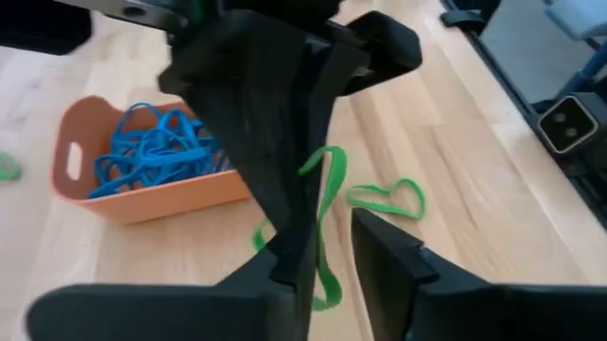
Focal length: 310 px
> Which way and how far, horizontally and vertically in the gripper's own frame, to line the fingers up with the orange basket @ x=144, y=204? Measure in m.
Go 0.125 m to the left and 0.039 m down.
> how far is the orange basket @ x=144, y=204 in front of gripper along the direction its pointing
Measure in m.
0.100 m along the approach axis.
